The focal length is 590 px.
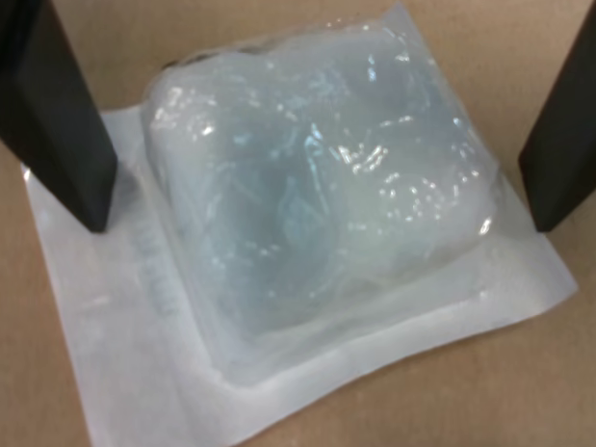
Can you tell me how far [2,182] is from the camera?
0.115m

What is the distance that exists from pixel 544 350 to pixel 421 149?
0.045m

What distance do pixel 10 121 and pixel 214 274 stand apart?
0.037 metres

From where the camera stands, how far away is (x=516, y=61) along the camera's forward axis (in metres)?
0.146

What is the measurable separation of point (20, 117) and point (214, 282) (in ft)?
0.123

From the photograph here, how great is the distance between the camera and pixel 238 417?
10.0 centimetres

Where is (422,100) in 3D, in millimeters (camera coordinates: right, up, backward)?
(23, 22, -109)

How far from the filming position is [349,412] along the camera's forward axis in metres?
0.103

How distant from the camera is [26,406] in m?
0.098

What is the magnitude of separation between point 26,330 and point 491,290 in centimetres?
8.5

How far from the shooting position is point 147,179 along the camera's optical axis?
0.387 ft

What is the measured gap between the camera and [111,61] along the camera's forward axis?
0.431 ft

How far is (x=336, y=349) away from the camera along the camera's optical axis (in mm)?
106

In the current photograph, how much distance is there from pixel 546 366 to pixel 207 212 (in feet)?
0.225

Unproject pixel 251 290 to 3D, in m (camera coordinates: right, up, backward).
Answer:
(-0.007, -0.011, -0.095)

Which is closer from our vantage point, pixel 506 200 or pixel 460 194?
pixel 460 194

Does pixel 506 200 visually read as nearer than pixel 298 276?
No

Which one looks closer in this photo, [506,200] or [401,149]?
[401,149]

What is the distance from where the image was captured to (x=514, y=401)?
108 mm

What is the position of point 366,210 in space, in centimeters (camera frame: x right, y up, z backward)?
(1.1, 0.2, -9.8)

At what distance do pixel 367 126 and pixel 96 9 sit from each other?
0.244 ft
